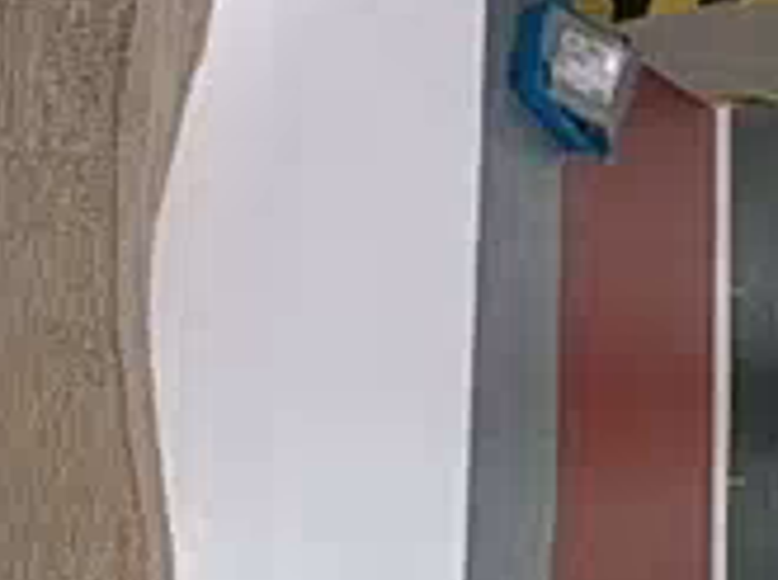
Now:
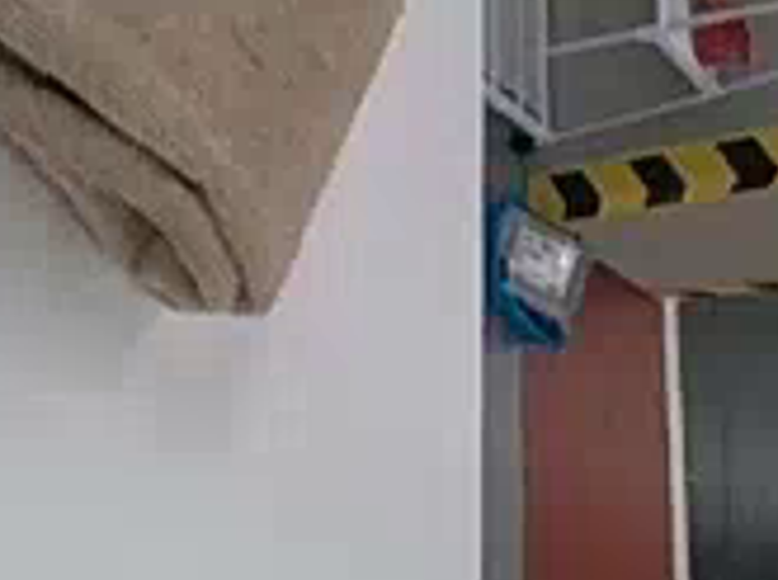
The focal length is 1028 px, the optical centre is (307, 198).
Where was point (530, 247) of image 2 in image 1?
[575, 51]
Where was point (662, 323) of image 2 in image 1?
[713, 131]
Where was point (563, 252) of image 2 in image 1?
[610, 55]
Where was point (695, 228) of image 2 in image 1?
[753, 29]
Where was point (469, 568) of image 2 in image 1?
[455, 350]
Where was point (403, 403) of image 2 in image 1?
[373, 152]
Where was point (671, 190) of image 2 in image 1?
out of view
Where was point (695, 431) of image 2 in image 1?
[742, 244]
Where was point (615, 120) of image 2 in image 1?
out of view
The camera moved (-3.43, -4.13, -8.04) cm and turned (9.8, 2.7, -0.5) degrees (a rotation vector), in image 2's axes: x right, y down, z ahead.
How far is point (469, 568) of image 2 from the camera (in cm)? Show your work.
Match in image 1: (455, 350)
Lens distortion: small
Without the rotation = (455, 350) rotated by (-9.8, -2.7, 0.5) degrees = (409, 536)
Shift in x = 409 − 469 = -60 px
Pixels from centre = 409 − 307 = 102 px
Depth = (focal length × move right − pixels from centre × move ahead) / shift = (1028 × (-3.43) − 102 × (-8.04)) / (-60) = (-3526.04 − (-820.08)) / (-60) = -2705.96 / (-60) = 45.1 cm
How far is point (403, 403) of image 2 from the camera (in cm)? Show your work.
Match in image 1: (373, 152)
Lens distortion: small
Without the rotation = (373, 152) rotated by (-9.8, -2.7, 0.5) degrees = (324, 329)
Shift in x = 324 − 403 = -79 px
Pixels from centre = 324 − 307 = 17 px
Depth = (focal length × move right − pixels from centre × move ahead) / shift = (1028 × (-3.43) − 17 × (-8.04)) / (-79) = (-3526.04 − (-136.68)) / (-79) = -3389.36 / (-79) = 42.9 cm
